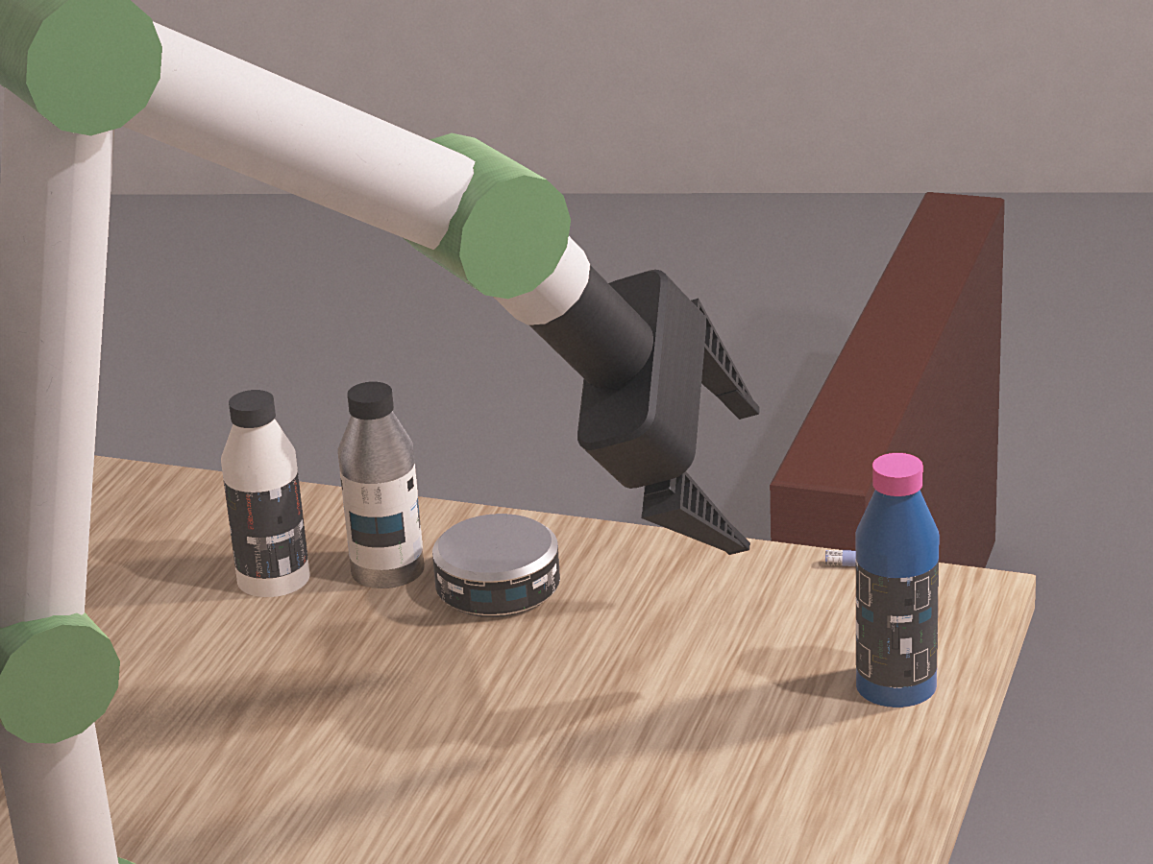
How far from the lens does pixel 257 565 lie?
1.801 meters

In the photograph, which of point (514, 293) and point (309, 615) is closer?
point (514, 293)

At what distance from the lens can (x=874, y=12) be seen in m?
4.481

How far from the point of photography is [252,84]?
1.316m

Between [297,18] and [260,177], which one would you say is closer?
[260,177]

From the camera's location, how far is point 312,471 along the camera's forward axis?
3.871m

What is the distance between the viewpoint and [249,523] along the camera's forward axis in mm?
1786

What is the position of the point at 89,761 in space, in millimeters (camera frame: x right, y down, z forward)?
(-260, 176, 1420)

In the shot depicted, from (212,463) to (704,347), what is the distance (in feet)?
7.832

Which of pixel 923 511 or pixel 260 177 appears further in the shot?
pixel 923 511

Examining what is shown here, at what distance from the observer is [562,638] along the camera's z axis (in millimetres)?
1748

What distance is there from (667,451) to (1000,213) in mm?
1907

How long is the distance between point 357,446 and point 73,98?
1.822 ft

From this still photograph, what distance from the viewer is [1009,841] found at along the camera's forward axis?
3.029 m

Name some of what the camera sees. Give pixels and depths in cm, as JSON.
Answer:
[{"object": "can", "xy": [496, 564], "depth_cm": 176.7}]

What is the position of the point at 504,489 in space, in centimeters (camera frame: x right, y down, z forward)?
(-10.2, 8.2, 379.7)

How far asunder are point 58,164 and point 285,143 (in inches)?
4.68

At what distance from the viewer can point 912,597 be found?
5.319 ft
